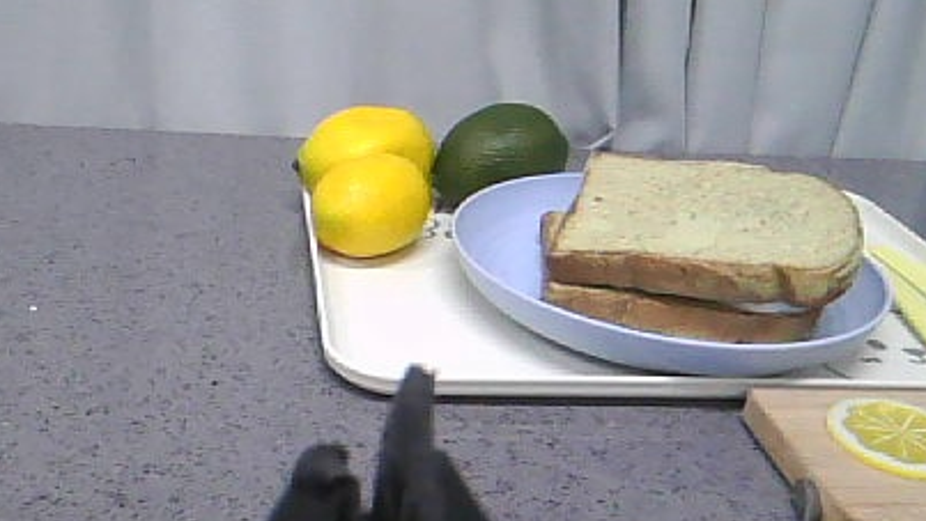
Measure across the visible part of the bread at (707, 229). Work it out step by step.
True size ≈ 13.9 cm
Edges: (568, 214), (861, 246)
Size in the image = sqrt((861 - 568)^2 + (246 - 214)^2) = 295 px
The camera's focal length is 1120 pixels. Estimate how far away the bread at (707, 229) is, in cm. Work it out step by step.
Depth = focal length * true size / size in the image = 1120 * 13.9 / 295 = 52.8 cm
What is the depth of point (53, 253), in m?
0.609
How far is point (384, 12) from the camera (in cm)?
79.4
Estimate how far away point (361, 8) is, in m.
0.790
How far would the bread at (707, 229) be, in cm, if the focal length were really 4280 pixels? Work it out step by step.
Depth = focal length * true size / size in the image = 4280 * 13.9 / 295 = 201.7 cm
